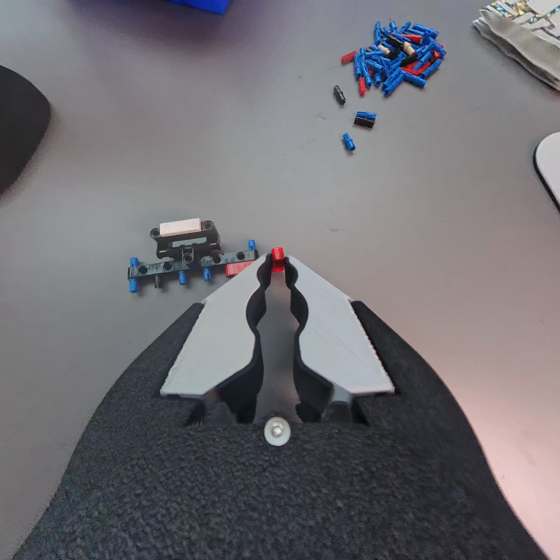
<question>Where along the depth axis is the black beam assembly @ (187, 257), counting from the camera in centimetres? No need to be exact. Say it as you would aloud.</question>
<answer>Fifteen centimetres.</answer>
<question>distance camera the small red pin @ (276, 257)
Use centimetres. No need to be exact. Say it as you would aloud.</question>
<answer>Fourteen centimetres.</answer>
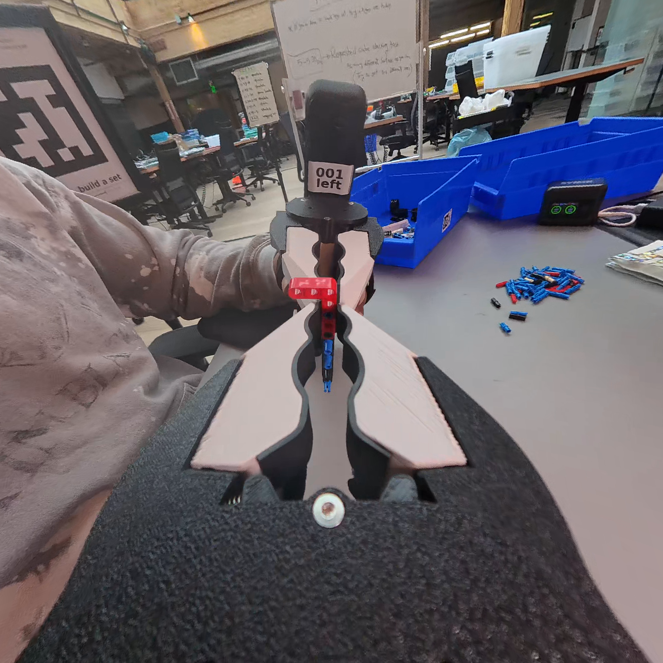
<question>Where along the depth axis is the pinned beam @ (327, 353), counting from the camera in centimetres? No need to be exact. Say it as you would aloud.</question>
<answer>Fifteen centimetres.</answer>
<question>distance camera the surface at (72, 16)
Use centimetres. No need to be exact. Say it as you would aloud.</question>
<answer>Four hundred nineteen centimetres.</answer>
